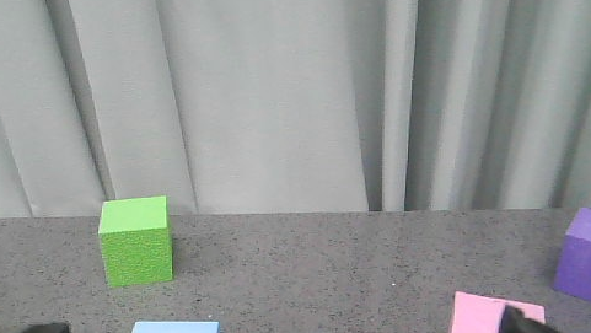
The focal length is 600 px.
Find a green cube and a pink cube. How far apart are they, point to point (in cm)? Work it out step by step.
Green cube: pixel (135, 235), depth ~ 54.5 cm
Pink cube: pixel (477, 315), depth ~ 43.4 cm
Difference across the image ~ 27.8 cm
Depth difference = 54.5 - 43.4 = 11.1 cm
Straight-line distance = sqrt(difference across the image**2 + depth difference**2) = sqrt(27.8**2 + 11.1**2) = 29.9 cm
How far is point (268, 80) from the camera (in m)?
0.62
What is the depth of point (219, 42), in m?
0.61
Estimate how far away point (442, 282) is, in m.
0.57
